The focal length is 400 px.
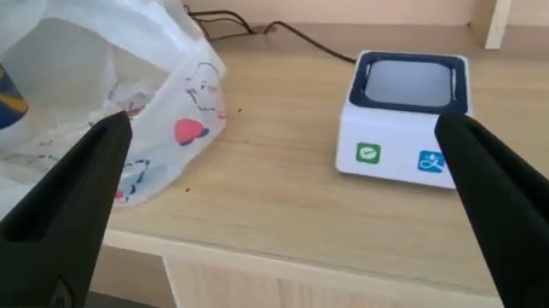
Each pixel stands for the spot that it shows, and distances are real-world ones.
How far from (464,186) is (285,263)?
172 millimetres

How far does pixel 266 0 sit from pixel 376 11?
7.24 inches

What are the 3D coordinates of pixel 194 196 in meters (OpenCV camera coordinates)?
(-0.067, 0.035, 0.324)

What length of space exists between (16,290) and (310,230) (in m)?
0.236

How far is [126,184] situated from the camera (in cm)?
30.9

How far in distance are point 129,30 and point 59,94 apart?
13.5 centimetres

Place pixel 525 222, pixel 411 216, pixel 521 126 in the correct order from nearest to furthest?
pixel 525 222, pixel 411 216, pixel 521 126

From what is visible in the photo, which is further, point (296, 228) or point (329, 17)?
point (329, 17)

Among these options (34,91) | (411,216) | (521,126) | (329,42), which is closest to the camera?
(411,216)

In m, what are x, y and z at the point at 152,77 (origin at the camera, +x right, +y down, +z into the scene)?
(-0.151, -0.094, 0.479)

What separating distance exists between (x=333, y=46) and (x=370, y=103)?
0.295 meters

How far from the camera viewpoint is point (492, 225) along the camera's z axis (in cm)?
9.6

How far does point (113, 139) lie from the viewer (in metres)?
0.105

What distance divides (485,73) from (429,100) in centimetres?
22.3

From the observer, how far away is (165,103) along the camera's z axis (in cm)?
36.1

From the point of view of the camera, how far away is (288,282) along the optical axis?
0.259 metres

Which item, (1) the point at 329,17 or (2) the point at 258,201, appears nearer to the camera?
(2) the point at 258,201

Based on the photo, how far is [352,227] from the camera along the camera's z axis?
285mm

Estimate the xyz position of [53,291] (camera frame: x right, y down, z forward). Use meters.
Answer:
(-0.041, 0.026, 0.073)

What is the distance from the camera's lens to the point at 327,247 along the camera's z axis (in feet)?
0.893

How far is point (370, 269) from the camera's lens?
0.256 m

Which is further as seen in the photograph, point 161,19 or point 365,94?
point 161,19

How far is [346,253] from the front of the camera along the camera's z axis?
0.878 ft
